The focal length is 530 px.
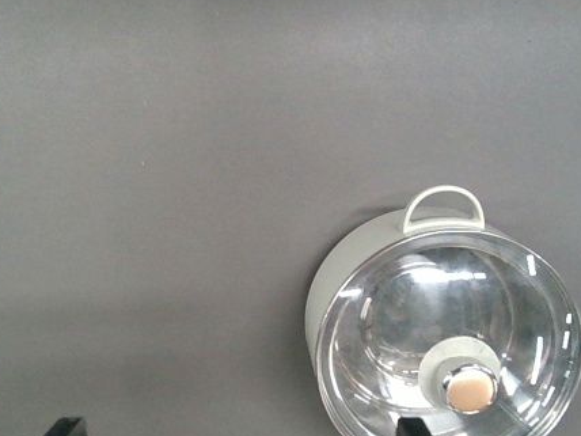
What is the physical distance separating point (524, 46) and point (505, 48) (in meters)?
0.020

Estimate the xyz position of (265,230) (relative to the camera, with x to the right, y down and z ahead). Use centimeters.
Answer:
(-2.8, 1.4, 58.2)

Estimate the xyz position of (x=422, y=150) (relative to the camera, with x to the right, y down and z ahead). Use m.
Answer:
(0.141, -0.072, 0.574)

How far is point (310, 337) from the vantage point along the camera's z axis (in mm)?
533

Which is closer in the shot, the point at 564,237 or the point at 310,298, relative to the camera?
the point at 310,298

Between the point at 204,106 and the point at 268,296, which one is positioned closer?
the point at 204,106

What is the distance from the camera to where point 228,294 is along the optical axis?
1.942 ft

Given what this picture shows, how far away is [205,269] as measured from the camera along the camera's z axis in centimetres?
58.6

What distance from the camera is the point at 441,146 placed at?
574mm

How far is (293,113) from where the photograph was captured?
563mm

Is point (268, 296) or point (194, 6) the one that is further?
point (268, 296)

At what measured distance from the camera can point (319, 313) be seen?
498 millimetres

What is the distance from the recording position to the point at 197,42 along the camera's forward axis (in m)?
0.547

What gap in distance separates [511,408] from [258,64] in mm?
420

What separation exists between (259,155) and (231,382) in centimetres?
26.7

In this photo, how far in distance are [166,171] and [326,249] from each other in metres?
0.195

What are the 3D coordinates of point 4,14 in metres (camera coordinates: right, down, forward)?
(-0.293, -0.209, 0.535)

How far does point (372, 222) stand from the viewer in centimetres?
55.1

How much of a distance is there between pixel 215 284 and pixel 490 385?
0.305 m

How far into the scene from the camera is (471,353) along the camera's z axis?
0.433 metres

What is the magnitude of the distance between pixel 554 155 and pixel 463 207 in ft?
0.366
